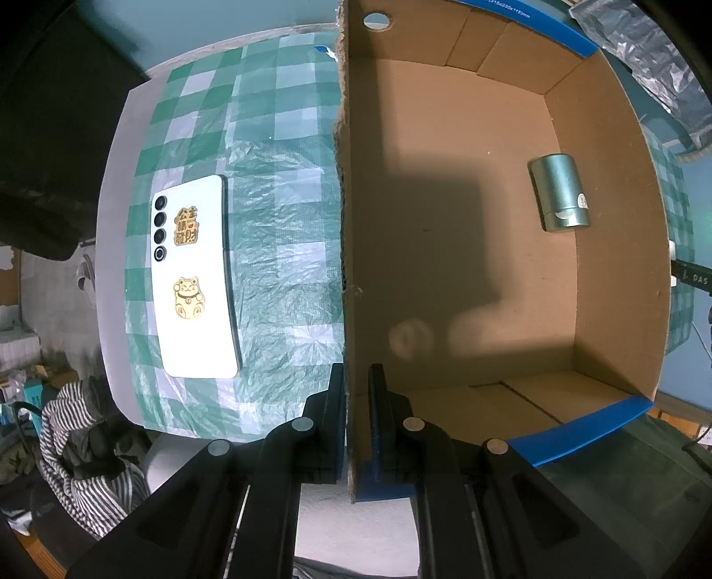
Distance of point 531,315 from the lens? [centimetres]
Close to 19.7cm.
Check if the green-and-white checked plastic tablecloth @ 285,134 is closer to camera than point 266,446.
No.
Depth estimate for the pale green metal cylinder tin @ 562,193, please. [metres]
0.157m, roughly.
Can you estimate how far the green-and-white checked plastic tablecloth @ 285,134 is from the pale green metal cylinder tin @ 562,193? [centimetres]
Somewhere around 22.6cm.
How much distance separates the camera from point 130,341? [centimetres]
Roughly 18.9cm from the viewpoint.
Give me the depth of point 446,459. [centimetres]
About 6.2cm.
